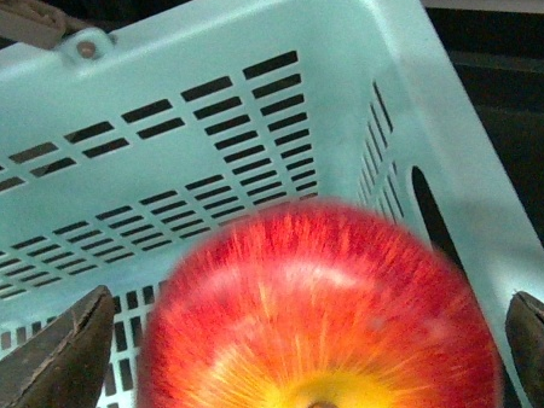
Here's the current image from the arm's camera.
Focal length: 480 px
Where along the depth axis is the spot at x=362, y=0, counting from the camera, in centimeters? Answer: Maybe 18.9 cm.
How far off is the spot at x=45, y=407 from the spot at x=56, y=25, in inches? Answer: Estimated: 6.4 in.
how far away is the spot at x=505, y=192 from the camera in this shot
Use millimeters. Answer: I'd estimate 146 mm.
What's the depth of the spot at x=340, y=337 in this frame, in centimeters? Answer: The depth is 8.4 cm.
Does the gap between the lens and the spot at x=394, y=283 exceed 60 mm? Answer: Yes.
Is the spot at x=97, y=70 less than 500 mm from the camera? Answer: Yes.
